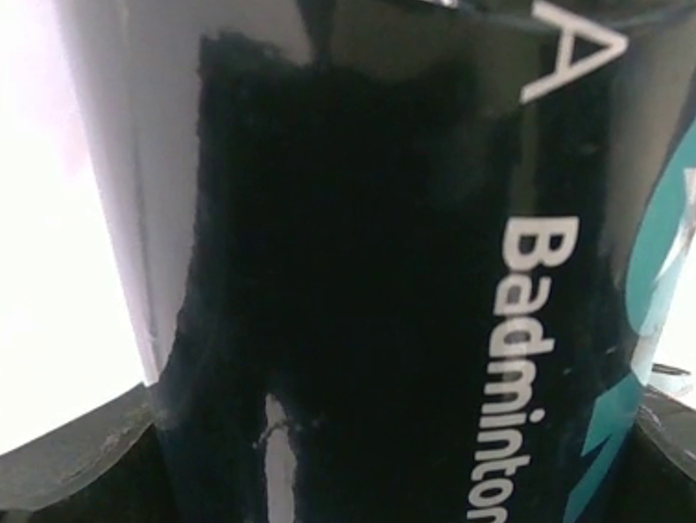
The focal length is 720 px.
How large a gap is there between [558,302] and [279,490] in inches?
1.54

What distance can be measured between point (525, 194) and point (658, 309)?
0.03 meters

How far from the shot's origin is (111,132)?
0.07 m

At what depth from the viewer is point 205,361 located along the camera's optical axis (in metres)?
0.08

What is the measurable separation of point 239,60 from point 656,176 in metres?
0.04

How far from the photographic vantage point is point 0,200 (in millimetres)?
643

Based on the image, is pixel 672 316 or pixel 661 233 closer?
pixel 661 233

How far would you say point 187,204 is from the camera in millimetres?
68

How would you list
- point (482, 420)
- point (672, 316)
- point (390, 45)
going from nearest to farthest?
point (390, 45) → point (482, 420) → point (672, 316)

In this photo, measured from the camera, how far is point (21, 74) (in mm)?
616

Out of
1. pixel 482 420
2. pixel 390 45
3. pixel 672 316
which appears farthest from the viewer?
pixel 672 316

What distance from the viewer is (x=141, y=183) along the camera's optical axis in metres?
0.07

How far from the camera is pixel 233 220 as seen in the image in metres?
0.07

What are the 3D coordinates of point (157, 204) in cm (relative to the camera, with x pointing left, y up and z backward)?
(1.8, 0.5, -7.0)

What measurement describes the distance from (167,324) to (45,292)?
0.66m

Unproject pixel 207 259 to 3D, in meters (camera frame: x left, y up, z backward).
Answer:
(0.013, 0.000, -0.070)

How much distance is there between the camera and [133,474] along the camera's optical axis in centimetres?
9.0

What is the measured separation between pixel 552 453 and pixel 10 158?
0.64 metres

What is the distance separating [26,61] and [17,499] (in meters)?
0.62

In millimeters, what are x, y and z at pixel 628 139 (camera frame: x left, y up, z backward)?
(-24, 10, -60)

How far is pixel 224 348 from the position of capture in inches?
2.96

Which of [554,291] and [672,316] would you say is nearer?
[554,291]

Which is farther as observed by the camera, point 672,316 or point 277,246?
point 672,316
